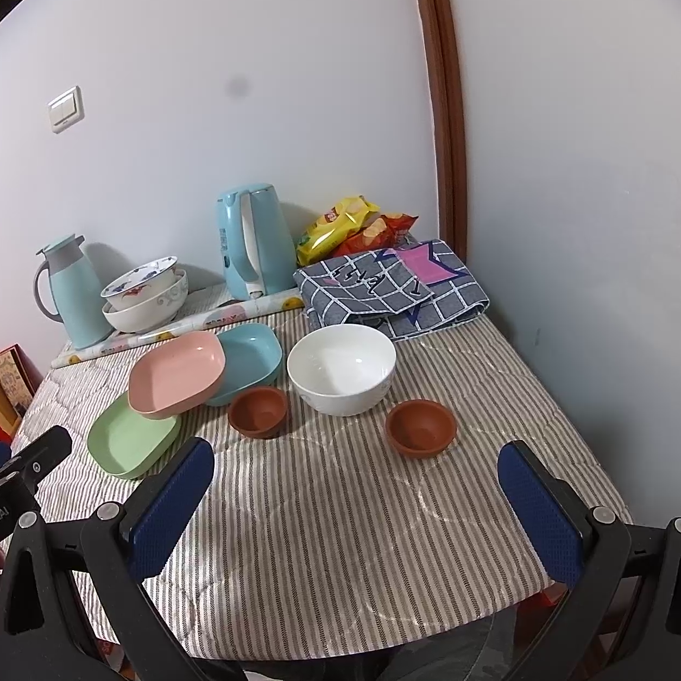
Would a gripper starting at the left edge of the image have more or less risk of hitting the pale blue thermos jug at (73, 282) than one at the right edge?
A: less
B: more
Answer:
B: more
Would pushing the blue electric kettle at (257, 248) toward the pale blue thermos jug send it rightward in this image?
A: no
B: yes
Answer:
A: no
